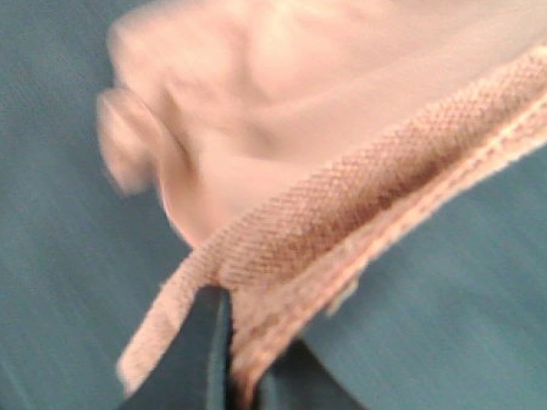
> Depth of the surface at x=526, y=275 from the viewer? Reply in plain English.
The depth is 470 mm.
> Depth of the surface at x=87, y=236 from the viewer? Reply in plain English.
The depth is 466 mm.
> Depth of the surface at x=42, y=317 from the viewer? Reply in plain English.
The depth is 451 mm.
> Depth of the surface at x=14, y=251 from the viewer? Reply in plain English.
The depth is 460 mm.
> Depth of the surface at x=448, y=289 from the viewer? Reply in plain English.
The depth is 465 mm.
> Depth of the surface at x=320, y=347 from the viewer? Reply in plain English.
The depth is 455 mm.
